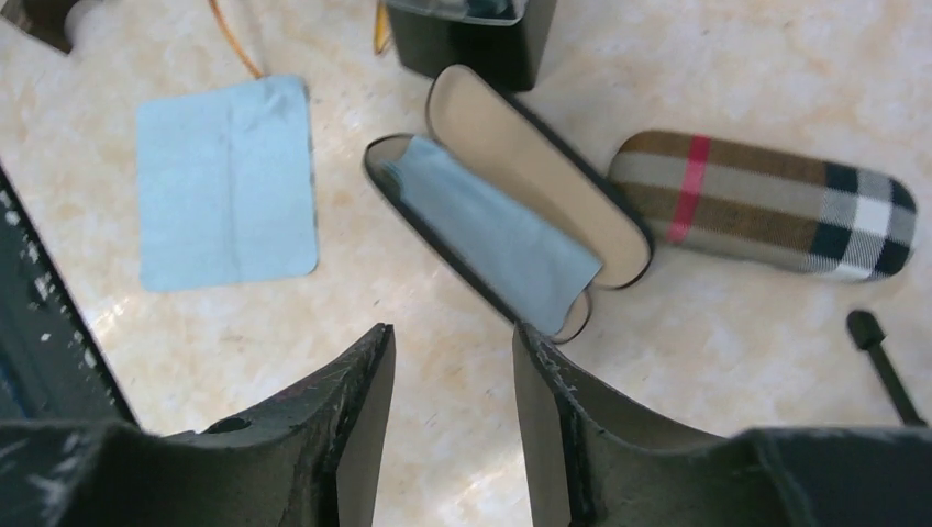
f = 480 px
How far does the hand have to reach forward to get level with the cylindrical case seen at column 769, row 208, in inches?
3.9 inches
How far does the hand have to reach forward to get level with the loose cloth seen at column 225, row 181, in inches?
7.1 inches
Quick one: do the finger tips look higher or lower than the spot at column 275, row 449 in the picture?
higher
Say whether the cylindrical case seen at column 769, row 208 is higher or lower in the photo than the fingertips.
higher
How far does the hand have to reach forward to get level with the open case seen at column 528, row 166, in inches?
5.7 inches
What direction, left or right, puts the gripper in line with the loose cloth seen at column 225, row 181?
left
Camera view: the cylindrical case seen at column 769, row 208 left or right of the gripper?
right
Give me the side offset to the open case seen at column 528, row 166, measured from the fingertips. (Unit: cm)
4.0 centimetres right
